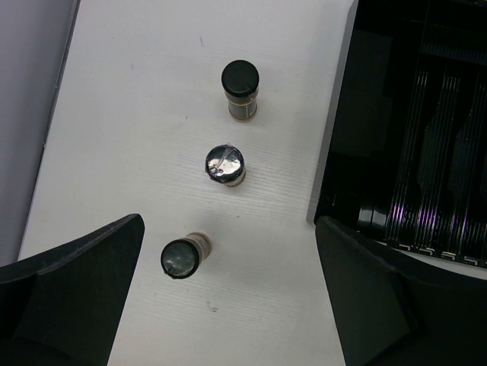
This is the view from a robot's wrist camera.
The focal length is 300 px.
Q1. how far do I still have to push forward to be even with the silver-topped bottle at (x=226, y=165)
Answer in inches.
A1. roughly 5.3 in

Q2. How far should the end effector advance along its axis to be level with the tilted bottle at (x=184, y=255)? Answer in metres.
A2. roughly 0.058 m

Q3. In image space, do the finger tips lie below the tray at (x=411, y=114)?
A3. yep

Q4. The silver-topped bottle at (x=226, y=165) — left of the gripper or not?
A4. yep

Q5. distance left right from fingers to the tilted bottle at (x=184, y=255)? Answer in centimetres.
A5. 5.3 cm left

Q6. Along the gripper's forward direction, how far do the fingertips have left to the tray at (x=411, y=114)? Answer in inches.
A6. roughly 9.9 in

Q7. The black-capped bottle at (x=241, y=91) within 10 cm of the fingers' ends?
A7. nope

